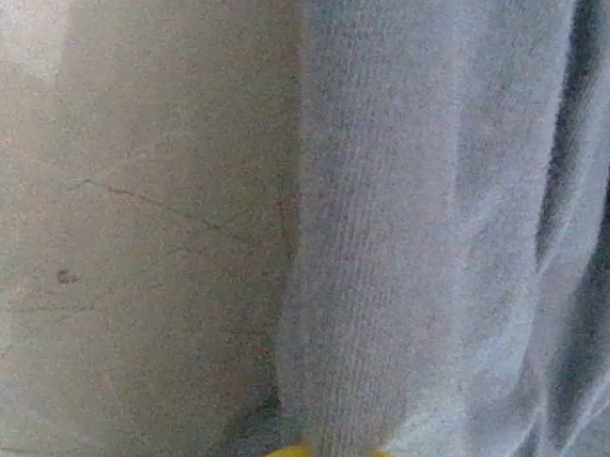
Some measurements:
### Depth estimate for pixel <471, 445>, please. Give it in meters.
0.146 meters

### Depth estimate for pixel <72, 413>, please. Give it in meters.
0.119 meters

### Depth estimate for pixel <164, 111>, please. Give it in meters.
0.106 meters

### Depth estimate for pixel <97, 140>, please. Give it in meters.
0.102 meters

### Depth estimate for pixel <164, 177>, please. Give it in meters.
0.111 meters

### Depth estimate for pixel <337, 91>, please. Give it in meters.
0.086 meters

